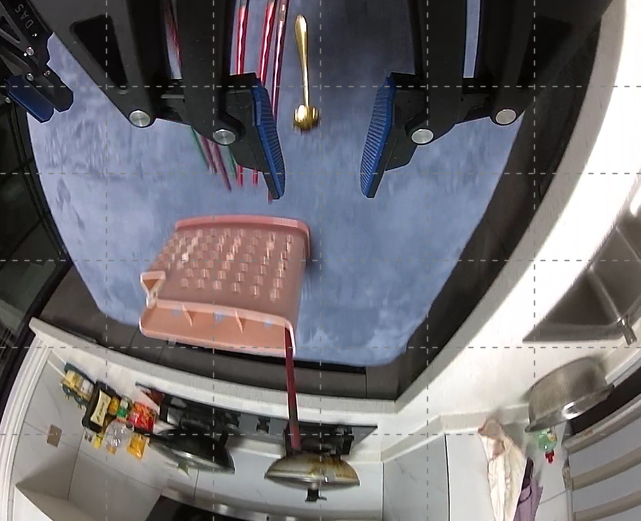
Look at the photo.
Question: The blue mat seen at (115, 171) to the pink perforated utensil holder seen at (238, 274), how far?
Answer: about 24.6 centimetres

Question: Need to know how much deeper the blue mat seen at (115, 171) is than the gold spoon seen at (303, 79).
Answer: about 7.0 centimetres

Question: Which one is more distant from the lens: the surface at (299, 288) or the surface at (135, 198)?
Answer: the surface at (135, 198)

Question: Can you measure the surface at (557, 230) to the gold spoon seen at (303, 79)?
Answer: about 32.3 centimetres

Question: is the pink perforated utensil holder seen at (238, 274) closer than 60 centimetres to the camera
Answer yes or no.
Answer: yes

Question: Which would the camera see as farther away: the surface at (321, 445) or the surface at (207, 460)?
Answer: the surface at (321, 445)

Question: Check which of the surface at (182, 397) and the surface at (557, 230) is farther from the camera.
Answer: the surface at (182, 397)

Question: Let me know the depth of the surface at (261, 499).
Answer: about 85.5 centimetres

